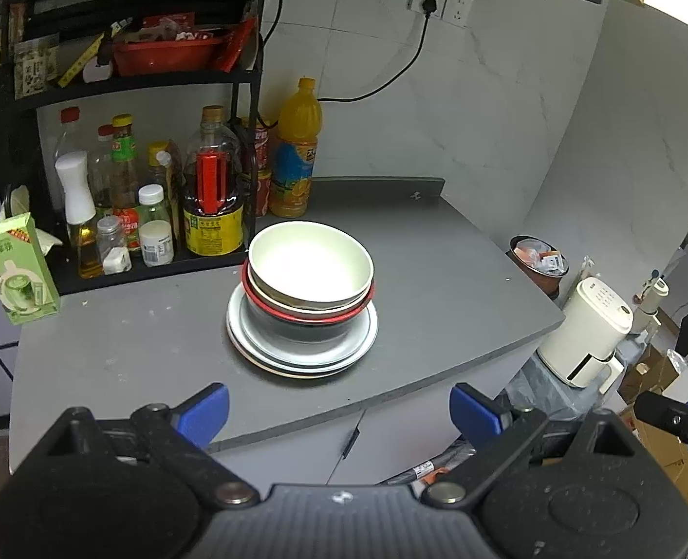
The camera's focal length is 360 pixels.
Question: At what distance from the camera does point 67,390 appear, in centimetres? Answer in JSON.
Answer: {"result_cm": 34.0}

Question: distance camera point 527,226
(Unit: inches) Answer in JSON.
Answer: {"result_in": 51.1}

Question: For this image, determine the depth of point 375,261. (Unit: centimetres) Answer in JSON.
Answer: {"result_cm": 66.6}

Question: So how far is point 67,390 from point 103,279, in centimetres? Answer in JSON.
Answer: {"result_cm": 19.3}

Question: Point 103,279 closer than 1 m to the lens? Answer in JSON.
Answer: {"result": true}

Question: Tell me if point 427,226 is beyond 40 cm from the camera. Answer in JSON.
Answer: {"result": true}

